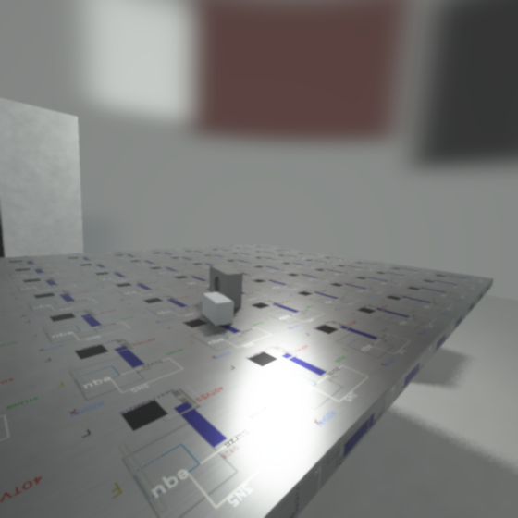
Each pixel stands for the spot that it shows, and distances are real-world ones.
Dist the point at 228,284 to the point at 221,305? 8.5 cm
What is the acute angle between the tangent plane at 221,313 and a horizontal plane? 90°
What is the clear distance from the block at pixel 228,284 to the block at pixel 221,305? 2.0 cm
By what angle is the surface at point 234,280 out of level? 90°
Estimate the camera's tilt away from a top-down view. 81°
